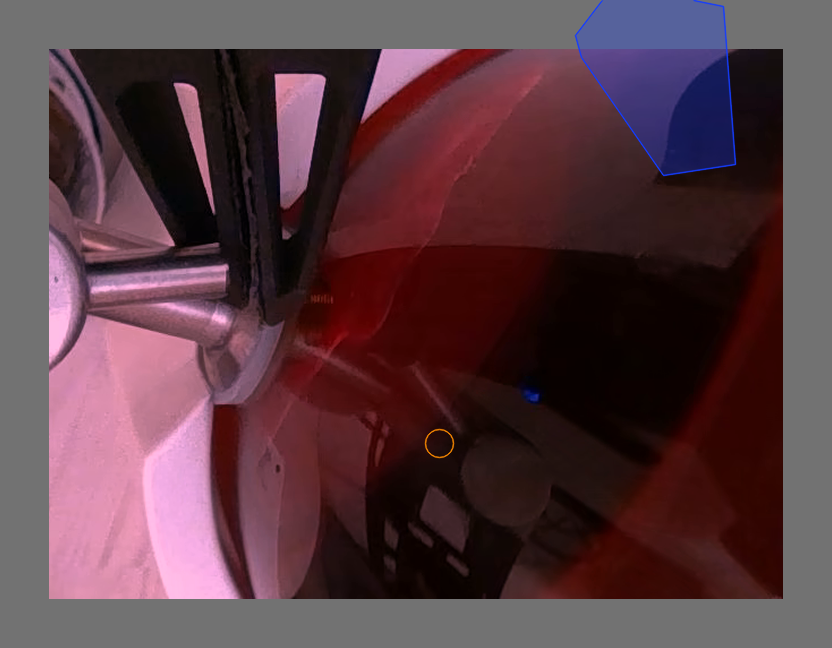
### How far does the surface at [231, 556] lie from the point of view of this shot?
5.9 in

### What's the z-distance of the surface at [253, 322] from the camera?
4.8 in

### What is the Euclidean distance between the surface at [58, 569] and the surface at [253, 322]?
12.9 in

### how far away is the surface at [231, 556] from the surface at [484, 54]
4.4 in

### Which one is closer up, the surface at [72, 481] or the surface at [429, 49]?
The surface at [429, 49]

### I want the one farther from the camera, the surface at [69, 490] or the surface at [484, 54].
The surface at [69, 490]

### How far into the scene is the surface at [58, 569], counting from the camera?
14.8 in

